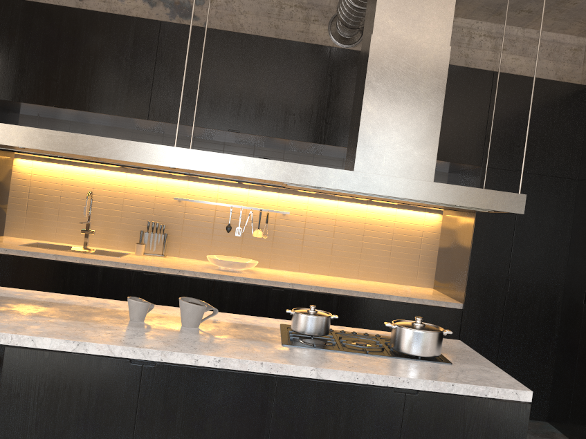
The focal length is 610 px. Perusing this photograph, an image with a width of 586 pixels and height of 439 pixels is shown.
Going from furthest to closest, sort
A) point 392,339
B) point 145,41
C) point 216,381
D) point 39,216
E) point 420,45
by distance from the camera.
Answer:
point 39,216, point 145,41, point 392,339, point 420,45, point 216,381

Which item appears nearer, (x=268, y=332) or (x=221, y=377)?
(x=221, y=377)

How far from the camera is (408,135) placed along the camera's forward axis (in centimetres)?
282

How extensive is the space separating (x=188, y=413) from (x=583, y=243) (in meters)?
3.95

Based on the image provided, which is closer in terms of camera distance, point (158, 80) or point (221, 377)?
point (221, 377)

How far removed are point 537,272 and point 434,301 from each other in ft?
3.11

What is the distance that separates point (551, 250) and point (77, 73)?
172 inches

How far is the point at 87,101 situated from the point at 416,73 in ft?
10.9

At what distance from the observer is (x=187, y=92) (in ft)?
17.1

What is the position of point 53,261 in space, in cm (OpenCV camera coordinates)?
(-200, 35, 521)

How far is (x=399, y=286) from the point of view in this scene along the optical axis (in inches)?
242

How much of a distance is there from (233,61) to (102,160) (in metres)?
2.51

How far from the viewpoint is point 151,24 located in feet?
17.0

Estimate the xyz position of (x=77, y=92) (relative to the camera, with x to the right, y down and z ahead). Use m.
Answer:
(-1.80, -1.06, 5.18)

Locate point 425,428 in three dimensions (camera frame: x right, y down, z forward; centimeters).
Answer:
(56, 88, 256)

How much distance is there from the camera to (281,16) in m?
6.25

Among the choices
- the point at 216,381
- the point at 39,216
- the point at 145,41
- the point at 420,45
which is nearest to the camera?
the point at 216,381

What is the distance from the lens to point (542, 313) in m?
5.38

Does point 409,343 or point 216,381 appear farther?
point 409,343

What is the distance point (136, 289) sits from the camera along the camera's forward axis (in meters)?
5.24

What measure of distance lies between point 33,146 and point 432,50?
1833mm

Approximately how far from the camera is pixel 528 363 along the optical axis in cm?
538

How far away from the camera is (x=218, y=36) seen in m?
5.22
